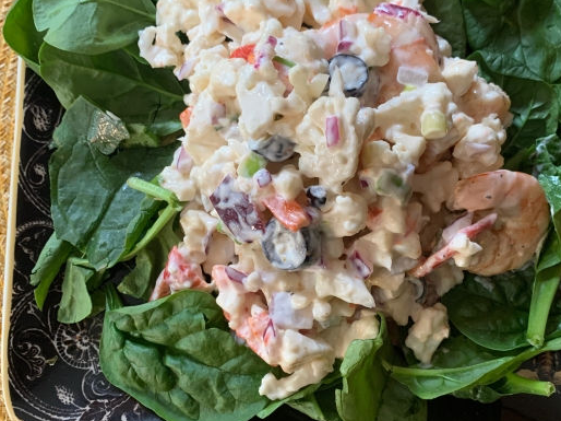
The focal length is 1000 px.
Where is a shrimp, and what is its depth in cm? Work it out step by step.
Pixel: (498, 222)
Endpoints: (416, 276), (538, 182)
Span in pixels = sqrt((538 - 416)^2 + (276 - 182)^2) = 154 px
Real span: about 5.2 cm
Depth = focal length * real span / span in pixels = 1000 * 5.2 / 154 = 33.8 cm
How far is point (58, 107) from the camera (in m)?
0.38
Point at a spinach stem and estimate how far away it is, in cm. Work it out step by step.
Pixel: (153, 231)
Endpoints: (126, 259), (175, 207)
Span in pixels = sqrt((175 - 126)^2 + (259 - 207)^2) = 71 px
Real span: about 2.6 cm
Depth = focal length * real span / span in pixels = 1000 * 2.6 / 71 = 36.6 cm
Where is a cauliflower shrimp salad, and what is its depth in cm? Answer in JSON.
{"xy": [332, 165], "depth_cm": 31.4}
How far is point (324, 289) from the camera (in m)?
0.33
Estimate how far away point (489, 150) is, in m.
0.33
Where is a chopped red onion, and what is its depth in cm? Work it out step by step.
Pixel: (396, 11)
Endpoints: (373, 9), (422, 15)
Span in pixels = sqrt((422 - 373)^2 + (15 - 9)^2) = 49 px
Real span: about 1.7 cm
Depth = focal length * real span / span in pixels = 1000 * 1.7 / 49 = 34.7 cm
